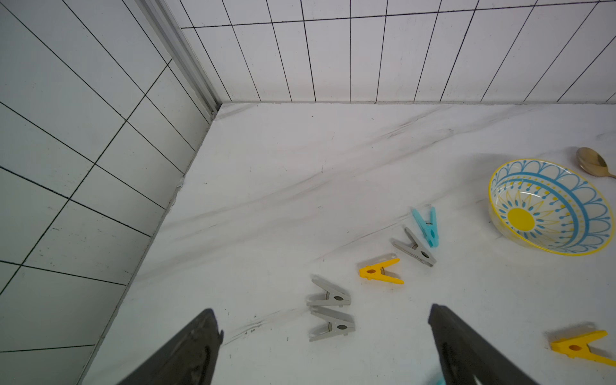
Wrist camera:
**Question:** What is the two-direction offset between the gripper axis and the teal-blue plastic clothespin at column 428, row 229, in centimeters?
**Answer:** Right: 15.4 centimeters, then down: 8.9 centimeters

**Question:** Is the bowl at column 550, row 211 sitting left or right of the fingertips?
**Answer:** Right

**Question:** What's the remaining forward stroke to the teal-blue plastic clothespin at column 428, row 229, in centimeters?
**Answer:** ~18.4 centimeters

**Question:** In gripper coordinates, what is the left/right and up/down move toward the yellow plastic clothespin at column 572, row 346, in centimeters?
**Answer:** Right: 27.0 centimeters, then down: 15.2 centimeters

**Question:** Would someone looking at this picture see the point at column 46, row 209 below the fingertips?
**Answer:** No

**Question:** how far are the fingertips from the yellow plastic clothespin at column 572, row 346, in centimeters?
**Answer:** ~31.8 centimeters

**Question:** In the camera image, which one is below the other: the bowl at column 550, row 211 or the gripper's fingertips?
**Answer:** The gripper's fingertips

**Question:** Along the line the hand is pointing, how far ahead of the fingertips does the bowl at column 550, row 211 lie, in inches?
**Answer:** ~7.2 inches

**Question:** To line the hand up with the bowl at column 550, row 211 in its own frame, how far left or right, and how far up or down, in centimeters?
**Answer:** Right: 30.9 centimeters, then down: 6.2 centimeters

